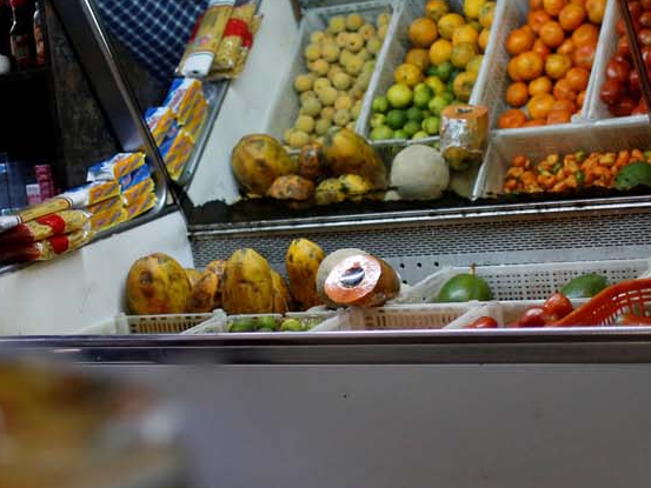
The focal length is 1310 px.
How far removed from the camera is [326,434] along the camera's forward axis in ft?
10.2

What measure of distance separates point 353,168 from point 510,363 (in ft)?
5.16

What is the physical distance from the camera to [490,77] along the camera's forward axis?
4.47 meters

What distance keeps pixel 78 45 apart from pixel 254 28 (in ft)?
2.14

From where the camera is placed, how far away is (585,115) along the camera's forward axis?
4.17 m

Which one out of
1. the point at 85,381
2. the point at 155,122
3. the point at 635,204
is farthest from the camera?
the point at 155,122

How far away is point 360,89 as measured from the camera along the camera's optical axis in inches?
189

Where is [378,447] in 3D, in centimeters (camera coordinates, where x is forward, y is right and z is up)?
(307, 12, -47)

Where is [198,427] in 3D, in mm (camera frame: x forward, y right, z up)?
(3266, -316, -453)

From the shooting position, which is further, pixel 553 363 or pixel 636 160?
pixel 636 160

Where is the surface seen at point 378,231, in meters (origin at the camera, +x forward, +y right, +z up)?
(4.15, 0.17, 0.04)

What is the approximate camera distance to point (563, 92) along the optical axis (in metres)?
4.34

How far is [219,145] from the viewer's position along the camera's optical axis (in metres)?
4.67

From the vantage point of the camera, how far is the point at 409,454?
9.98 ft

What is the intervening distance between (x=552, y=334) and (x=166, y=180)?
196 centimetres

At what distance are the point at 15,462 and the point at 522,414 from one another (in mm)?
2598

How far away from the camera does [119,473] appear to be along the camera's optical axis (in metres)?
0.37

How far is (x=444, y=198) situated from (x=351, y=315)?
0.67 m

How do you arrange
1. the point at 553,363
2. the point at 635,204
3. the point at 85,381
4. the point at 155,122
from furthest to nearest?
the point at 155,122 → the point at 635,204 → the point at 553,363 → the point at 85,381

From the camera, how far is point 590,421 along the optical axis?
2846mm

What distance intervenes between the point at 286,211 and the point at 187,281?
16.2 inches

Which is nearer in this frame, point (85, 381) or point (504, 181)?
point (85, 381)

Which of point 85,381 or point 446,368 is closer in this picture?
point 85,381
